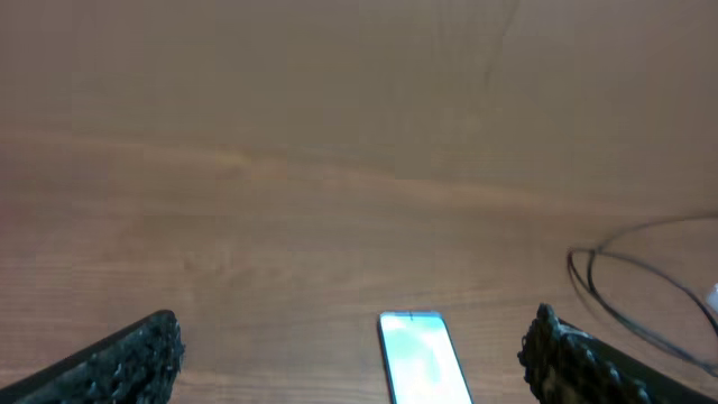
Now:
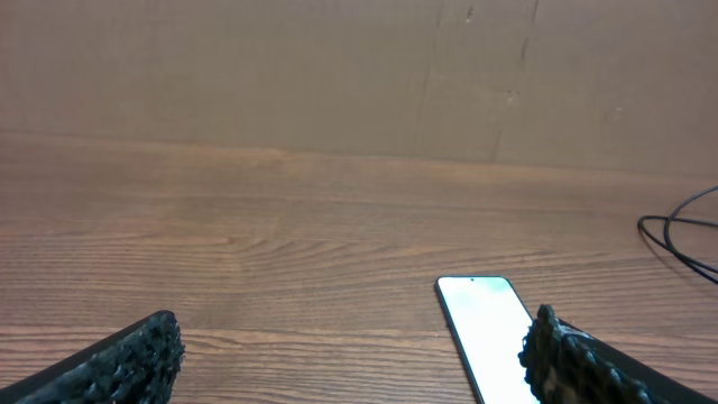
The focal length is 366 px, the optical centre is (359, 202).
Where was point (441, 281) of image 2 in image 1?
[383, 318]
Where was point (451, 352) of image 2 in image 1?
[383, 396]
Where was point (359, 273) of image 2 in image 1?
[309, 307]
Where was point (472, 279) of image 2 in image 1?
[411, 317]
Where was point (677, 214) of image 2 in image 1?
[603, 248]
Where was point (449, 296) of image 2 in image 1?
[388, 335]
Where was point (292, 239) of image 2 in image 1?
[247, 266]
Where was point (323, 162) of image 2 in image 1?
[285, 170]
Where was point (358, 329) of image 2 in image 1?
[303, 370]
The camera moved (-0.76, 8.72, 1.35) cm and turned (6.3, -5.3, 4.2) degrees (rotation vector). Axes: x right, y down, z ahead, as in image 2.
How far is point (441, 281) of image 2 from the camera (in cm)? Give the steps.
Match in image 1: (383, 318)
Lens distortion: small
Without the rotation = (383, 318) rotated by (-6.3, 5.3, -4.2) degrees = (430, 362)
Shift in y = 362 - 281 = 81 px
Pixels from centre = 362 - 202 = 160 px
Depth = (focal length * move down - pixels from centre * move ahead) / shift = (366 * 8.72 - 160 * 1.35) / 81 = (3191.52 - 216) / 81 = 2975.52 / 81 = 36.7 cm
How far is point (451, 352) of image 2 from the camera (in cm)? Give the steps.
Match in image 1: (383, 396)
Lens distortion: small
Without the rotation = (383, 396) rotated by (-6.3, 5.3, -4.2) degrees = (437, 450)
Shift in y = 450 - 352 = 98 px
Pixels from centre = 450 - 202 = 248 px
Depth = (focal length * move down - pixels from centre * move ahead) / shift = (366 * 8.72 - 248 * 1.35) / 98 = (3191.52 - 334.8) / 98 = 2856.72 / 98 = 29.2 cm
